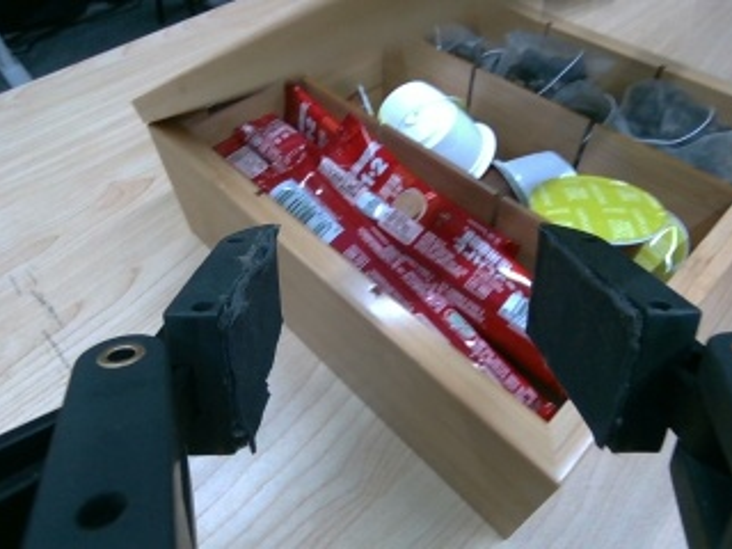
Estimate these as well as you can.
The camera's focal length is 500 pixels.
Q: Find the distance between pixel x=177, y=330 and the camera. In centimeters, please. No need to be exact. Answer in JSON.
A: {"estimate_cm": 8}
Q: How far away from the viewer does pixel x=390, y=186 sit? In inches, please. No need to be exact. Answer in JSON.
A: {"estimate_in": 8}
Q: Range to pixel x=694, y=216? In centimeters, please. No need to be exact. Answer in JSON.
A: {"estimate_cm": 21}
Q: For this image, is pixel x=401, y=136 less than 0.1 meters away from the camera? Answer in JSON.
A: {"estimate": false}
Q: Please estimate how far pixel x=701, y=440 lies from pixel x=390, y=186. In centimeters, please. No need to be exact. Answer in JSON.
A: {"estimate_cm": 16}
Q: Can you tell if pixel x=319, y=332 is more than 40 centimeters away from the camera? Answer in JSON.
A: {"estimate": false}
